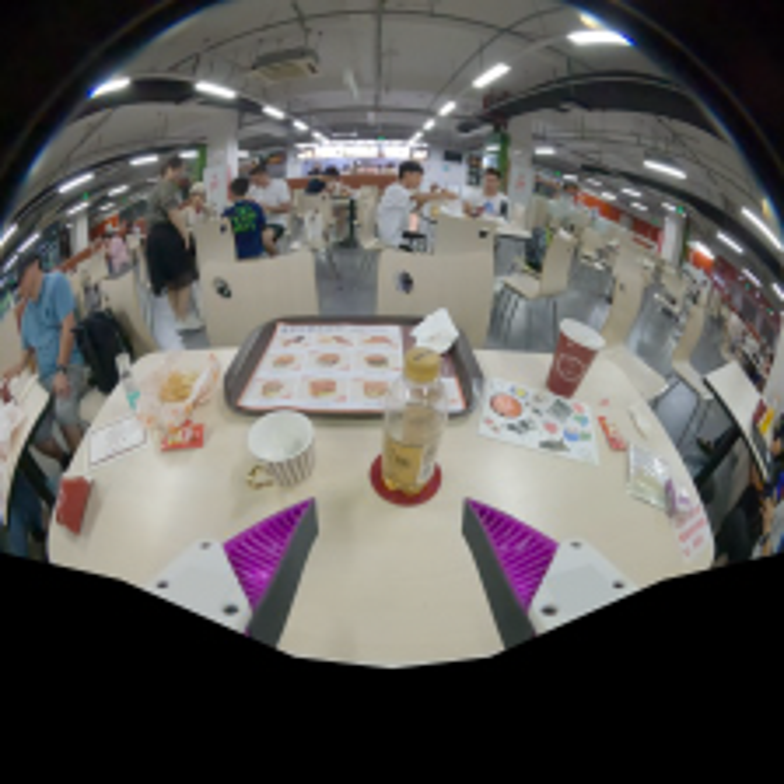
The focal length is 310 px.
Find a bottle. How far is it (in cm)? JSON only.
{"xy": [414, 421], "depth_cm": 26.0}
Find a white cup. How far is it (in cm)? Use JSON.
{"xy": [285, 442], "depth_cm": 37.3}
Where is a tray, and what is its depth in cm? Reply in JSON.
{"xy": [460, 362], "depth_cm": 53.4}
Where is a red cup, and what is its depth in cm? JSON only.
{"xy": [579, 348], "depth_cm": 43.7}
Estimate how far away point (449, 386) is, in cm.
50.4
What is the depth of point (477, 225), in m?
1.495
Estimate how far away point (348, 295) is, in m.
2.714
